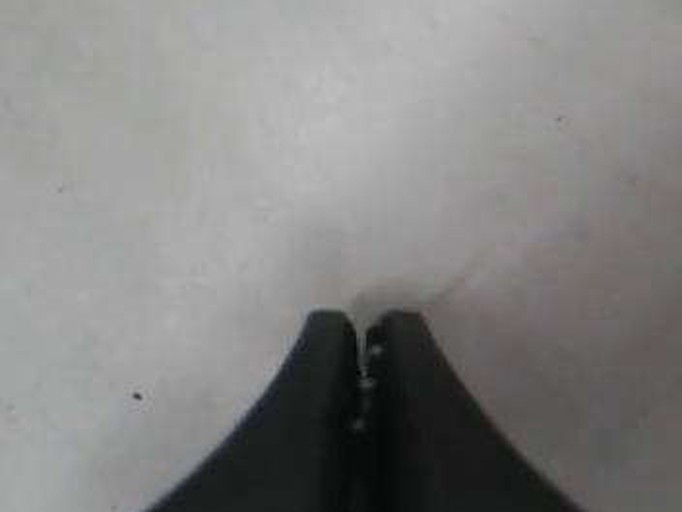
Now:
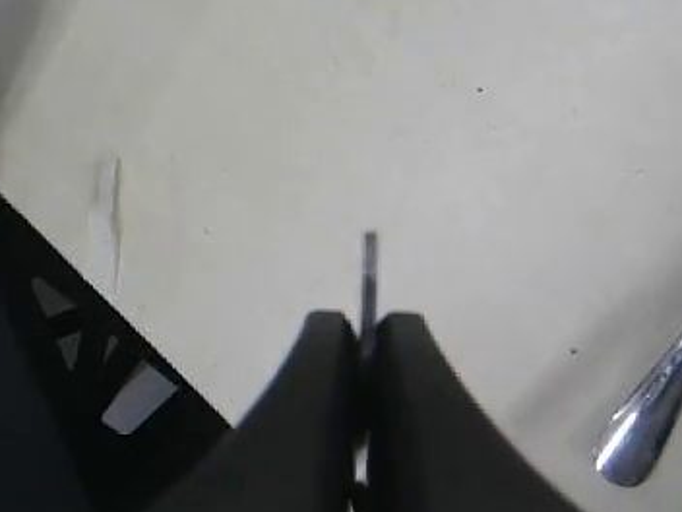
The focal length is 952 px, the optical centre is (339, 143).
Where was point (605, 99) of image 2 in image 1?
out of view
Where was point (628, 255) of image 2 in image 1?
out of view
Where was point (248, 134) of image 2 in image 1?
out of view
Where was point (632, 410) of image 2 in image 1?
out of view
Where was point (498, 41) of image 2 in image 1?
out of view
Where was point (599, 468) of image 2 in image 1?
out of view
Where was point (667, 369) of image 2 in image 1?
out of view
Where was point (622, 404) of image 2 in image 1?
out of view
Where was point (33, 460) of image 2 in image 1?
out of view
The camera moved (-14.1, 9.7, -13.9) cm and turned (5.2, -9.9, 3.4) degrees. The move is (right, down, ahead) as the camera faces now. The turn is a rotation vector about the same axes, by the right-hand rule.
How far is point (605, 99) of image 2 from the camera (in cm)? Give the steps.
Match in image 1: out of view, so can't triangulate
Depth by eye ≈ 31.2 cm
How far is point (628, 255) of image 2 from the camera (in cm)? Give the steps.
Match in image 1: out of view, so can't triangulate
Depth by eye ≈ 31.3 cm
